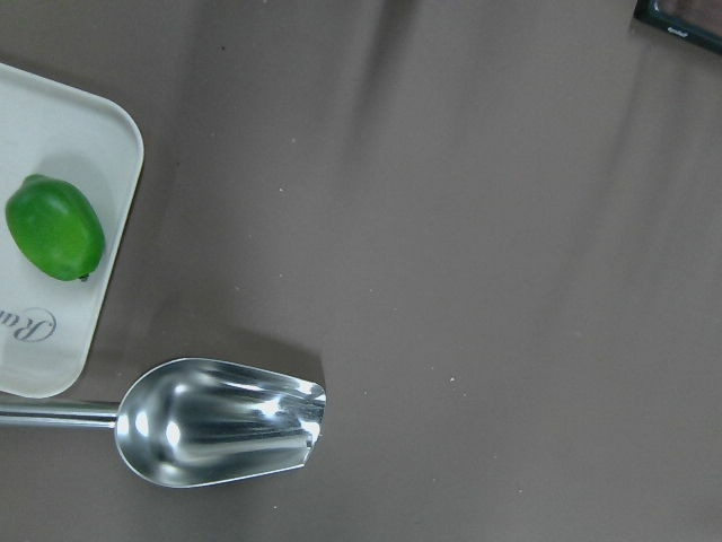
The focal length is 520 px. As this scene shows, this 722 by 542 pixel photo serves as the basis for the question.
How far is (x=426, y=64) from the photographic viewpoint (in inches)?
14.89

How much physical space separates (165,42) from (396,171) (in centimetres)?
18.3

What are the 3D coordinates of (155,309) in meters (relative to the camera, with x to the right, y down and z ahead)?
(-0.153, 0.030, 0.385)

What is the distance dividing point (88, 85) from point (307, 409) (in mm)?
279

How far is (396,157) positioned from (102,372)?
0.271 meters

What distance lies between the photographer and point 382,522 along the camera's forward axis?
43.6 centimetres

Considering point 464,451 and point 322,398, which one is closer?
point 322,398

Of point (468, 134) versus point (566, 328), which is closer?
point (468, 134)

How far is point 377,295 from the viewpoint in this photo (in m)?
0.403

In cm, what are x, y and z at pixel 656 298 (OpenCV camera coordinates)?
(24.3, 2.4, 43.1)

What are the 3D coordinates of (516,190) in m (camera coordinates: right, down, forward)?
(0.118, -0.061, 0.402)

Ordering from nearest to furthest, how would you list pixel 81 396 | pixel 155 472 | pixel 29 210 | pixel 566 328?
1. pixel 29 210
2. pixel 155 472
3. pixel 81 396
4. pixel 566 328

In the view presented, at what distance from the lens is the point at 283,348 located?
402 millimetres

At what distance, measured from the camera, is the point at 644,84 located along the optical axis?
0.400 metres

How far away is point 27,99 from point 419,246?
29.1 cm

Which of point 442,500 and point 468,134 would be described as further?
point 442,500

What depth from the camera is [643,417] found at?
449 mm

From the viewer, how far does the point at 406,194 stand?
1.289 ft

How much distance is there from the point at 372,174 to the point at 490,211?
0.314 ft

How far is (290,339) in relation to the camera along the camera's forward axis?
40.1cm

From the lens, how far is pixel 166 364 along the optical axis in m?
0.356

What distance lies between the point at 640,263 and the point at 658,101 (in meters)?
0.128

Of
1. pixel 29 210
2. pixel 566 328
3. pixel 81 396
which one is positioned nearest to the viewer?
pixel 29 210
